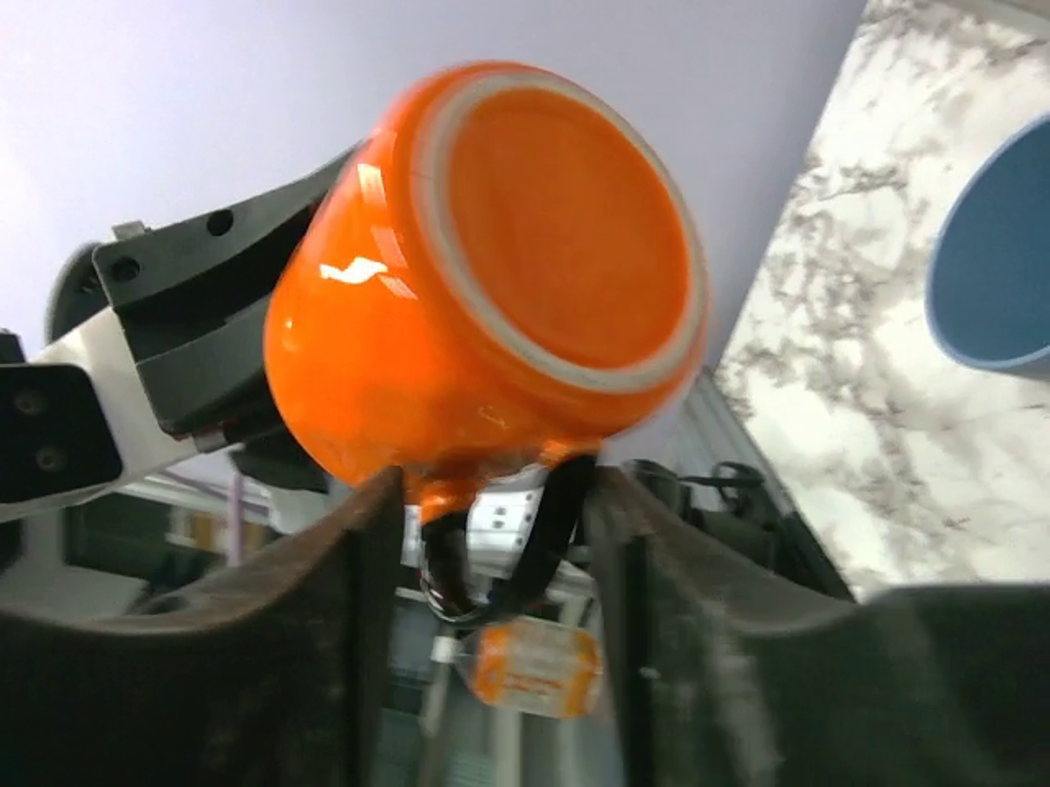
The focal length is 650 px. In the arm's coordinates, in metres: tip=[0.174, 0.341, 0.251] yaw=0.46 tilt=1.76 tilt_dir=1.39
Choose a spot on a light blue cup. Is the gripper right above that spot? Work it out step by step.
Light blue cup: at (990, 271)
Where the gripper would land: (498, 475)
Gap right in the image ~ 0.092 m
Gap up in the image ~ 0.077 m
Image right, in the arm's axes = (cos(yaw), sin(yaw)) = (cos(0.46), sin(0.46)) = (0.896, 0.444)
Image up, in the arm's axes = (-sin(yaw), cos(yaw)) = (-0.444, 0.896)
Move = gap right * image right + gap up * image up = 0.092 * (0.896, 0.444) + 0.077 * (-0.444, 0.896) = (0.048, 0.110) m
Target = tip + move = (0.174, 0.341) + (0.048, 0.110) = (0.222, 0.451) m
Length of the move = sqrt(0.048**2 + 0.110**2) = 0.120 m
Lined up (within 0.02 m)? 0.120 >= 0.02, so no
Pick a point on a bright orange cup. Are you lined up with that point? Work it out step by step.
Bright orange cup: at (489, 302)
Where the gripper would land: (498, 475)
Gap right in the image ~ 0.040 m
Gap up in the image ~ -0.028 m, ignoring height (the point only appears above the landing spot because of the viewpoint)
Image right, in the arm's axes = (cos(yaw), sin(yaw)) = (cos(0.46), sin(0.46)) = (0.896, 0.444)
Image up, in the arm's axes = (-sin(yaw), cos(yaw)) = (-0.444, 0.896)
Move = gap right * image right + gap up * image up = 0.040 * (0.896, 0.444) + (-0.028) * (-0.444, 0.896) = (0.048, -0.007) m
Target = tip + move = (0.174, 0.341) + (0.048, -0.007) = (0.222, 0.334) m
Length of the move = sqrt(0.048**2 + (-0.007)**2) = 0.049 m
Lined up (within 0.02 m)? 0.049 >= 0.02, so no
